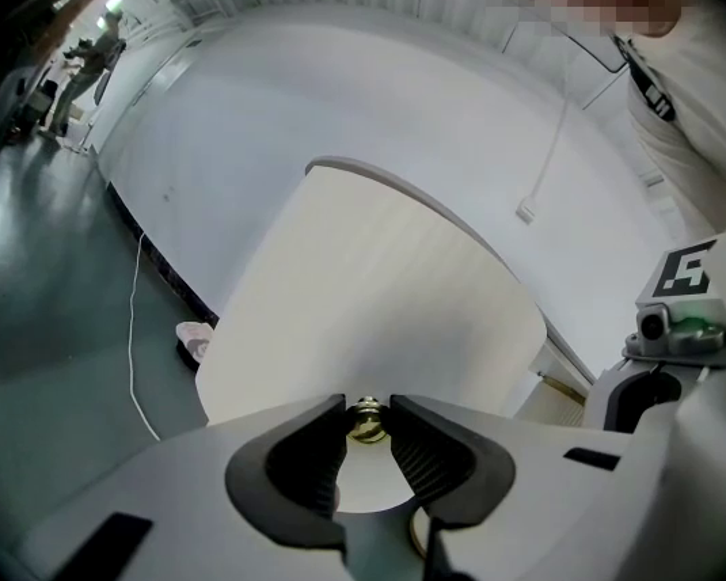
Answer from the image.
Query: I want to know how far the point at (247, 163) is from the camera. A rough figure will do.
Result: 904 millimeters
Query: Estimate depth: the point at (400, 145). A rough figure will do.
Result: 833 millimeters
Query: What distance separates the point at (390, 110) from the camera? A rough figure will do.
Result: 842 millimeters
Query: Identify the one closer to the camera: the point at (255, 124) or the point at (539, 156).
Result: the point at (539, 156)
